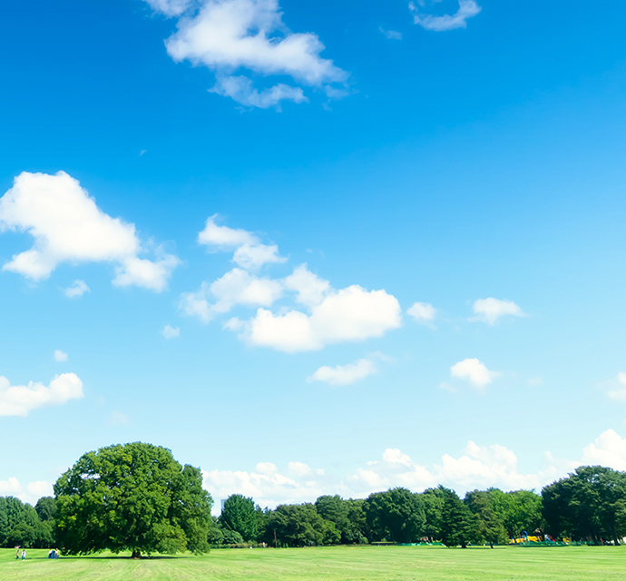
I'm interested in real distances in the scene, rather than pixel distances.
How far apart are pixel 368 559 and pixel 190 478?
29.9 meters

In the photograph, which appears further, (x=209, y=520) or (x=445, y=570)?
(x=209, y=520)

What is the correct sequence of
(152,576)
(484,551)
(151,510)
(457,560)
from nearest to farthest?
(152,576)
(457,560)
(151,510)
(484,551)

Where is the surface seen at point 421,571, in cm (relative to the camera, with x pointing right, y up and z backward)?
(832, -2156, -3647)

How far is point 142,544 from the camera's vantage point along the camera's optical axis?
207ft

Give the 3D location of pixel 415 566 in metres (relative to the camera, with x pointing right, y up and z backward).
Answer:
(9.14, -24.52, -42.16)

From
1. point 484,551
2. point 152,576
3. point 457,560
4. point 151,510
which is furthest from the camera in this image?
point 484,551

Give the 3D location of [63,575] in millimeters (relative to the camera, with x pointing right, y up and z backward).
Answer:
(-18879, -21483, -35875)

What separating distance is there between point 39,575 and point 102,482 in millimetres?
30547

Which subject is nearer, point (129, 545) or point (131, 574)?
point (131, 574)

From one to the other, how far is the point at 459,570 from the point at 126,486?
153 feet

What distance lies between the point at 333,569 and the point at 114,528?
35.9 m

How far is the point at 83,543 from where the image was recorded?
63.2 metres

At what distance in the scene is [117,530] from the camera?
62.3 metres

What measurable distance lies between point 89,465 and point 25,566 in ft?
62.8

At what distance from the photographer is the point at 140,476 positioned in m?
66.6

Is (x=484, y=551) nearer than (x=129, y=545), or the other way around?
(x=129, y=545)

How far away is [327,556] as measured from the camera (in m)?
71.1

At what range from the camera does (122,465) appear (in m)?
67.1

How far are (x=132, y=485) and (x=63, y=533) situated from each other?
13402mm

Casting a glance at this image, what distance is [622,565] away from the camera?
134 feet

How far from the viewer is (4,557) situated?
7112cm

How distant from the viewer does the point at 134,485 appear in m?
65.4
